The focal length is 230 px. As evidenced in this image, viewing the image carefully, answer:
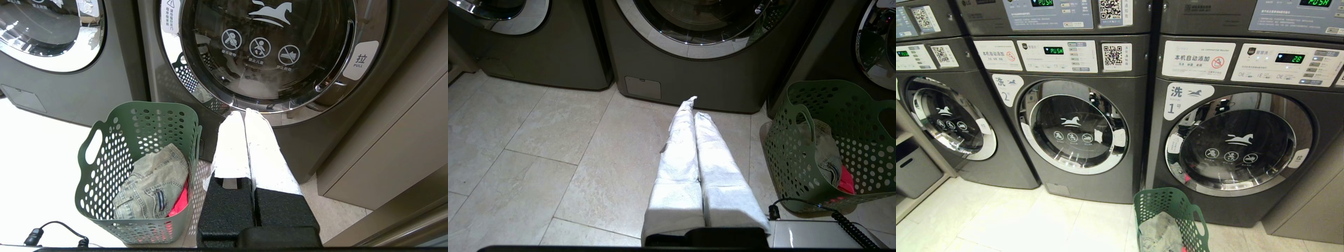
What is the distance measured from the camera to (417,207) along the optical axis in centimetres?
33.8

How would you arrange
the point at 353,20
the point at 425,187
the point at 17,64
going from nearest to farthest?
1. the point at 425,187
2. the point at 353,20
3. the point at 17,64

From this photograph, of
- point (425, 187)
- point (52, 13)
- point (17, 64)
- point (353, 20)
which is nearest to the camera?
point (425, 187)

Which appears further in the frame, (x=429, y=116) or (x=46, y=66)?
(x=46, y=66)

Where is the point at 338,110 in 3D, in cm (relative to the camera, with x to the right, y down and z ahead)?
(32.0, -4.0, 64.0)

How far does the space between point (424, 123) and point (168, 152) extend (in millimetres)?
747

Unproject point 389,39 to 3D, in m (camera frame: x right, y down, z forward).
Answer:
(0.353, -0.182, 0.488)

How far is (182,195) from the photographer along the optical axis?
743mm

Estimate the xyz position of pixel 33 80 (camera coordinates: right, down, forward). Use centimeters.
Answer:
(-71.9, -16.6, 85.5)

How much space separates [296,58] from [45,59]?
803 millimetres

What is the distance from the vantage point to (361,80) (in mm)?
560

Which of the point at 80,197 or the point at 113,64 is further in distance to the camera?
the point at 113,64

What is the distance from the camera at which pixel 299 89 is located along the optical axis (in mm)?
626

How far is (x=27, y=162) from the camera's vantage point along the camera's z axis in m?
0.87

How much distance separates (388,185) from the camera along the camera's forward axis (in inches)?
30.81

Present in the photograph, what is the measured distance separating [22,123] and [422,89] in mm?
1418

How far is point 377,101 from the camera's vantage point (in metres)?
0.65

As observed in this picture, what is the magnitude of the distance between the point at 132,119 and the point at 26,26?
0.42 meters

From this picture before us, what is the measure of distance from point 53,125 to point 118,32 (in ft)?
2.02

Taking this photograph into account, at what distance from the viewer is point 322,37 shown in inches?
20.78

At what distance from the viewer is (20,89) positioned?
0.91 meters

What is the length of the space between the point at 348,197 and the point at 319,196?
0.341ft

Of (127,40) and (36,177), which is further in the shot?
(36,177)
